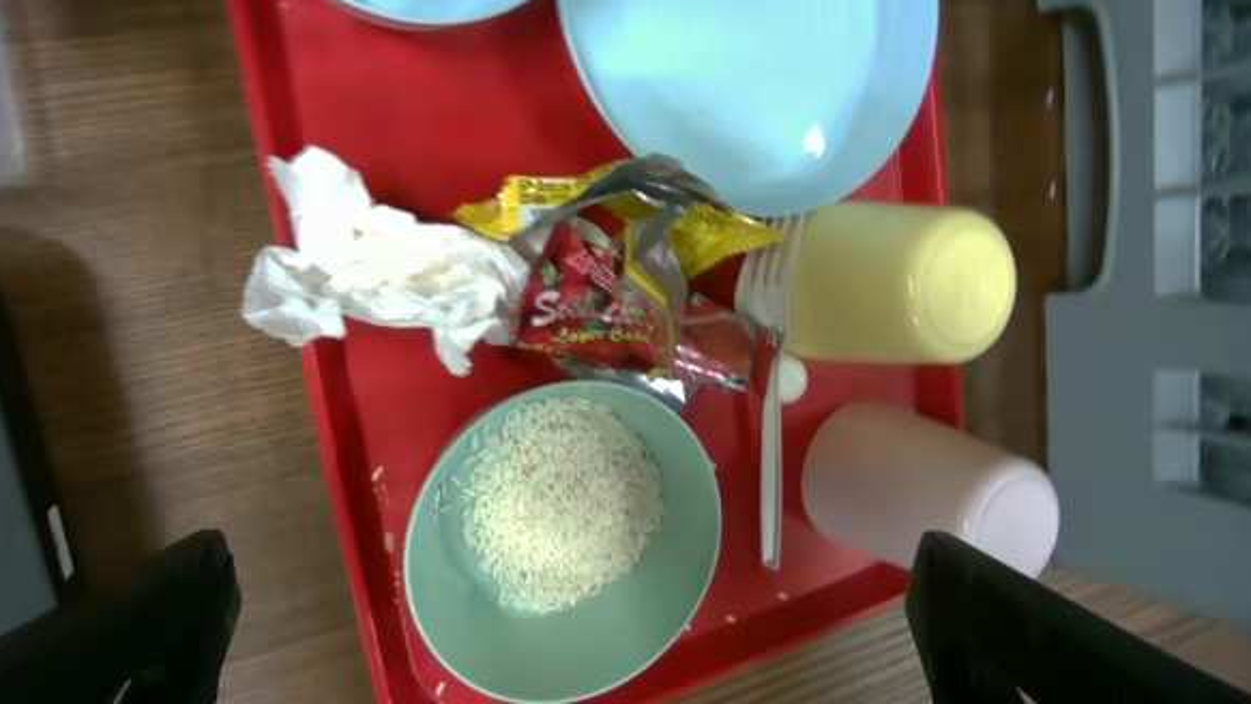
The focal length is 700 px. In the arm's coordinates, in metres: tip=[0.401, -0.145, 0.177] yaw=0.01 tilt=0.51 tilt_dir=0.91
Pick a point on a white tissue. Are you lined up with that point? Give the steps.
White tissue: at (378, 267)
Where the gripper would land: (418, 378)
Gap right in the picture ~ -0.017 m
Gap up in the picture ~ 0.042 m
Picture right, in the arm's axes = (cos(yaw), sin(yaw)) = (cos(0.01), sin(0.01)) = (1.000, 0.010)
Picture up, in the arm's axes = (-sin(yaw), cos(yaw)) = (-0.010, 1.000)
Move = gap right * picture right + gap up * picture up = -0.017 * (1.000, 0.010) + 0.042 * (-0.010, 1.000) = (-0.017, 0.042) m
Target = tip + move = (0.401, -0.145) + (-0.017, 0.042) = (0.384, -0.103) m
Length of the move = sqrt((-0.017)**2 + 0.042**2) = 0.045 m
Lined up (within 0.02 m)? 0.045 >= 0.02, so no
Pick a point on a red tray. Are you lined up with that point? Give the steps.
Red tray: at (451, 110)
Where the gripper would land: (418, 378)
Gap right in the picture ~ 0.013 m
Gap up in the picture ~ 0.103 m
Picture right, in the arm's axes = (cos(yaw), sin(yaw)) = (cos(0.01), sin(0.01)) = (1.000, 0.010)
Picture up, in the arm's axes = (-sin(yaw), cos(yaw)) = (-0.010, 1.000)
Move = gap right * picture right + gap up * picture up = 0.013 * (1.000, 0.010) + 0.103 * (-0.010, 1.000) = (0.012, 0.103) m
Target = tip + move = (0.401, -0.145) + (0.012, 0.103) = (0.413, -0.042) m
Length of the move = sqrt(0.012**2 + 0.103**2) = 0.104 m
Lined up (within 0.02 m)? 0.104 >= 0.02, so no
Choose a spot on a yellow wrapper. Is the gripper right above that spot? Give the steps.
Yellow wrapper: at (713, 235)
Where the gripper would land: (418, 378)
Gap right in the picture ~ 0.107 m
Gap up in the picture ~ 0.056 m
Picture right, in the arm's axes = (cos(yaw), sin(yaw)) = (cos(0.01), sin(0.01)) = (1.000, 0.010)
Picture up, in the arm's axes = (-sin(yaw), cos(yaw)) = (-0.010, 1.000)
Move = gap right * picture right + gap up * picture up = 0.107 * (1.000, 0.010) + 0.056 * (-0.010, 1.000) = (0.106, 0.057) m
Target = tip + move = (0.401, -0.145) + (0.106, 0.057) = (0.507, -0.088) m
Length of the move = sqrt(0.106**2 + 0.057**2) = 0.120 m
Lined up (within 0.02 m)? 0.120 >= 0.02, so no
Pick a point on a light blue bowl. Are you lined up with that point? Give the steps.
Light blue bowl: at (752, 35)
Where the gripper would land: (418, 378)
Gap right in the picture ~ 0.142 m
Gap up in the picture ~ 0.147 m
Picture right, in the arm's axes = (cos(yaw), sin(yaw)) = (cos(0.01), sin(0.01)) = (1.000, 0.010)
Picture up, in the arm's axes = (-sin(yaw), cos(yaw)) = (-0.010, 1.000)
Move = gap right * picture right + gap up * picture up = 0.142 * (1.000, 0.010) + 0.147 * (-0.010, 1.000) = (0.141, 0.148) m
Target = tip + move = (0.401, -0.145) + (0.141, 0.148) = (0.542, 0.003) m
Length of the move = sqrt(0.141**2 + 0.148**2) = 0.204 m
Lined up (within 0.02 m)? 0.204 >= 0.02, so no
